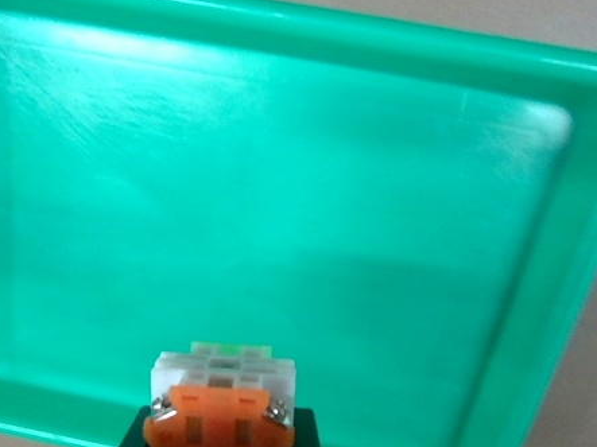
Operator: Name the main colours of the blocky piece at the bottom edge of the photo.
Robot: Orange and whitish
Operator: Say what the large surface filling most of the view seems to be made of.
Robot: Smooth, shiny plastic
Operator: Roughly how much farther back than the orange terminal block at pixel (220, 420) is the spot at (96, 136) (cm)? Digits only.
Robot: 13.5
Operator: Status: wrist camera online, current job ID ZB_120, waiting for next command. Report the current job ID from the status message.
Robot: The current job ID is ZB_120.
Operator: please estimate depth for the spot at (140, 295)
Answer in cm. Digits only.
Robot: 28.3
Operator: How far from the spot at (140, 295) is the orange terminal block at pixel (220, 420) (cm)? Digits only.
Robot: 17.5
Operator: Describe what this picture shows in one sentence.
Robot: A shiny green tray with raised edges fills most of the view, with an orange and whitish blocky piece with metal parts at the bottom edge.
Operator: Has the spot at (528, 85) got more than 50 centimetres of space between it and the camera? Return a boolean.
Robot: false
